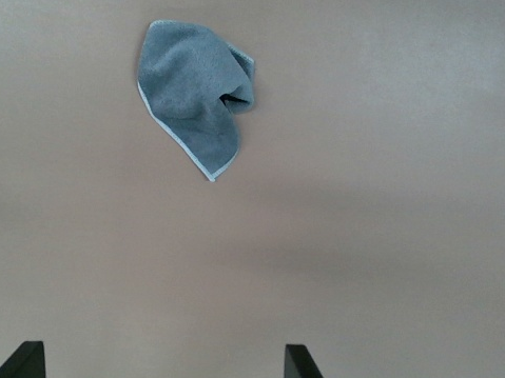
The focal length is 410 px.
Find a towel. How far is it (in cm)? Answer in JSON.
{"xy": [196, 78], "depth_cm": 51.8}
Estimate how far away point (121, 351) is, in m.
0.664
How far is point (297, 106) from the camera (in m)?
0.557
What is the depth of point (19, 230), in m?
0.594
